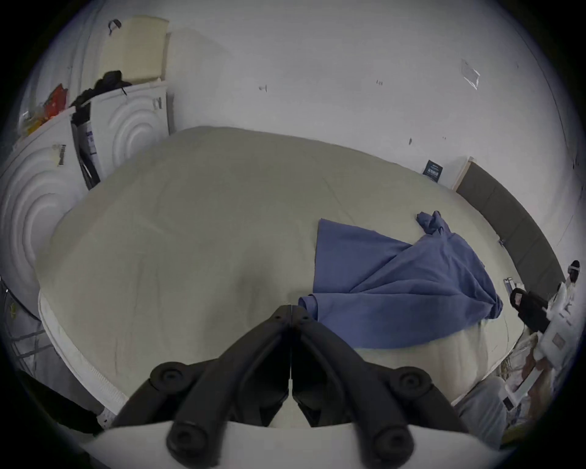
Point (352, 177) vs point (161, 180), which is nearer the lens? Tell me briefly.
point (161, 180)

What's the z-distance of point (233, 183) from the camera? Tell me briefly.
Roughly 391 mm from the viewpoint.

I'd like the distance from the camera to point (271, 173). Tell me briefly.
Point (271, 173) sits about 454 mm away.

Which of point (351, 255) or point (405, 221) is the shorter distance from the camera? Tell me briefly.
It looks like point (351, 255) is nearer.

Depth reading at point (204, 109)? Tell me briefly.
Roughly 789 mm from the viewpoint.

